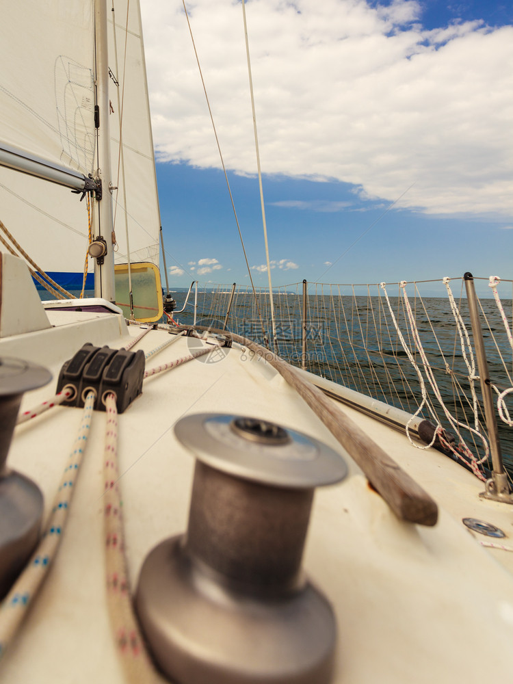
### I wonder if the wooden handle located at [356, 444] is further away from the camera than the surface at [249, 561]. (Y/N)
Y

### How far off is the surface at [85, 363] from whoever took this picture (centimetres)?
112.2

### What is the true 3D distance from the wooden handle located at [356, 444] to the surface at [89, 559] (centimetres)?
55.7

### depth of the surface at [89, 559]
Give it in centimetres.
68.4

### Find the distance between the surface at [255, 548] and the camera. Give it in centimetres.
56.9

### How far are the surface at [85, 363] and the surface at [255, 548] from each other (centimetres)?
75.6

